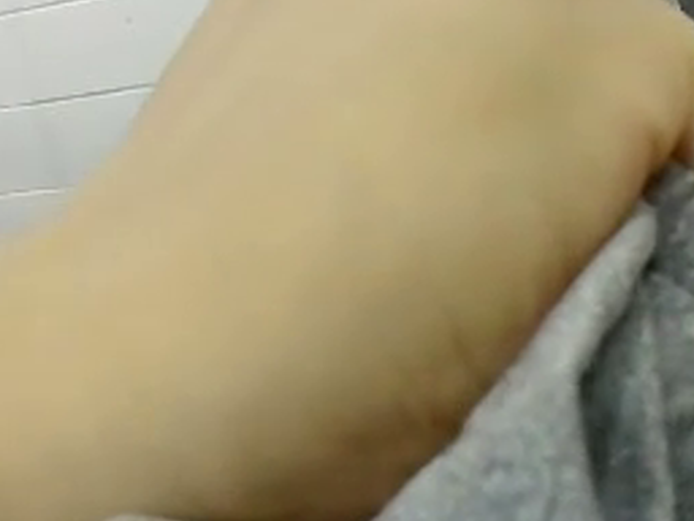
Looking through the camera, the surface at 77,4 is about 1.840 metres away.
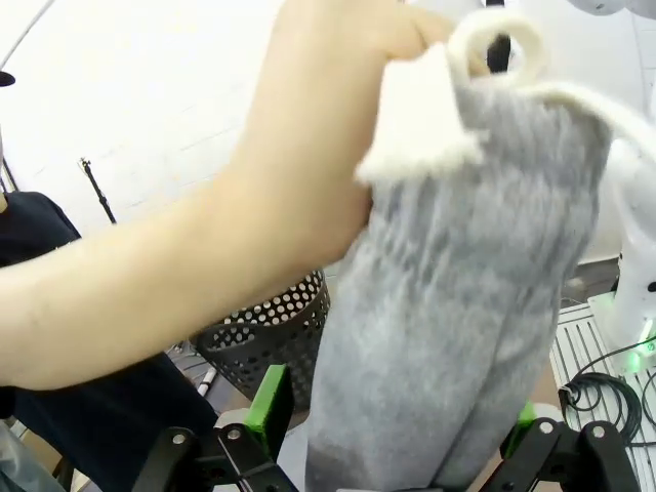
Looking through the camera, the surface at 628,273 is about 0.503 metres away.
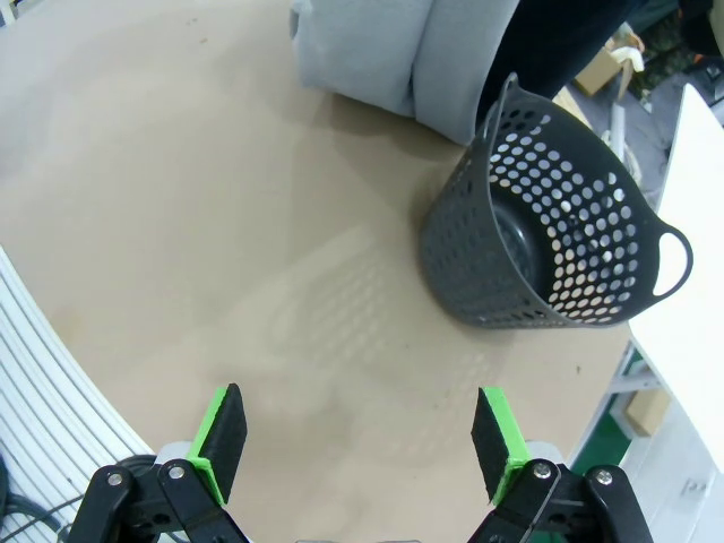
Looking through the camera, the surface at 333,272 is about 0.482 metres away.
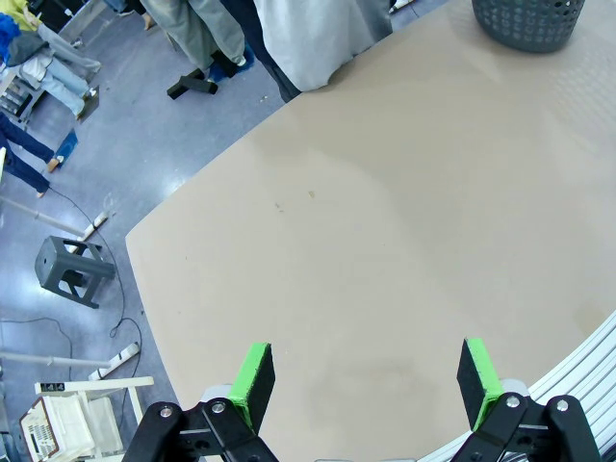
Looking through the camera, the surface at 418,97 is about 0.505 metres away.
